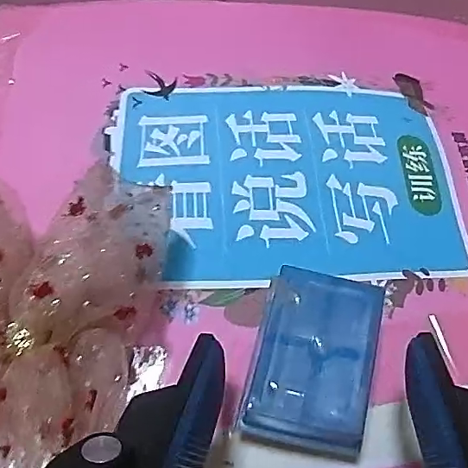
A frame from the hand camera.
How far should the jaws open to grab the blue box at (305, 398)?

about 2.9 centimetres

